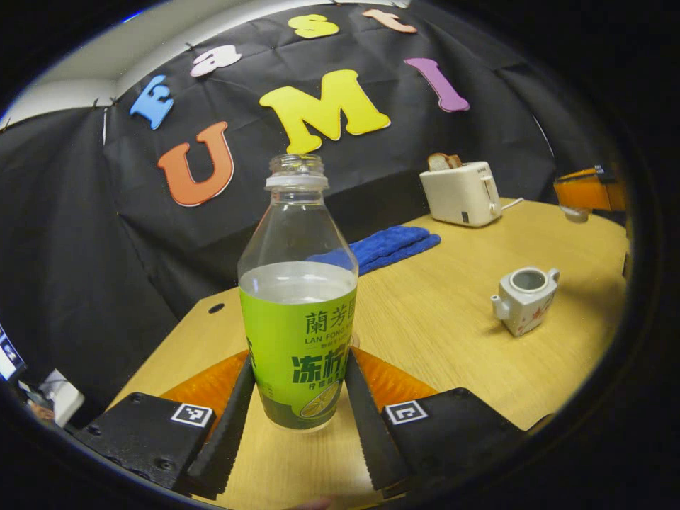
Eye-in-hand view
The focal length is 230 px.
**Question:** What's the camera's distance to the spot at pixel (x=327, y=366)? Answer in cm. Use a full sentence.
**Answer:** The distance from the camera to the spot at pixel (x=327, y=366) is 9.8 cm.

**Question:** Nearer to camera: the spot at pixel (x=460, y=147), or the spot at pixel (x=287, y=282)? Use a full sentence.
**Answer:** Of the spot at pixel (x=460, y=147) and the spot at pixel (x=287, y=282), the lower depth value goes to the spot at pixel (x=287, y=282).

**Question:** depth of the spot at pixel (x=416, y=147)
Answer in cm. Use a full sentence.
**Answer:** From the viewpoint of this photo, the spot at pixel (x=416, y=147) is 61.7 cm away.

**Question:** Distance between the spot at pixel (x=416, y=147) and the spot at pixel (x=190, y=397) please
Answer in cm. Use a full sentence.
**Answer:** The actual distance between the spot at pixel (x=416, y=147) and the spot at pixel (x=190, y=397) is close to 78.3 cm.

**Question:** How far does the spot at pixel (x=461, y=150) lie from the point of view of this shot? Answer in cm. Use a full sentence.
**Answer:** The spot at pixel (x=461, y=150) has a depth from the camera of 61.8 cm.

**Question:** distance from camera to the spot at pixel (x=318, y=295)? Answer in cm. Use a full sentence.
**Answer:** From the look of it, the spot at pixel (x=318, y=295) is 8.9 cm from the camera.

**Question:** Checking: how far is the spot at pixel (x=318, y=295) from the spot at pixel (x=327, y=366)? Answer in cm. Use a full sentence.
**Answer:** Taking depth into account, the spot at pixel (x=318, y=295) and the spot at pixel (x=327, y=366) are 4.4 cm apart.

